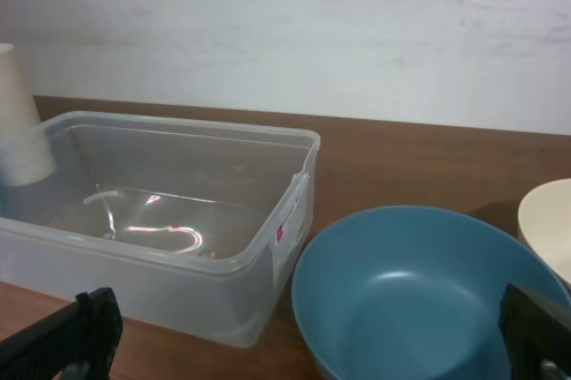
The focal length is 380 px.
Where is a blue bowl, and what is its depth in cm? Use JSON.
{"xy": [405, 272], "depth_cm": 31.3}
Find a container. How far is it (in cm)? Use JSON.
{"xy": [167, 214], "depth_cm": 42.3}
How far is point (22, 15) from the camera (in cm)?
73.9
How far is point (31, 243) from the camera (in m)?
0.271
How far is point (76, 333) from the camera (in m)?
0.078
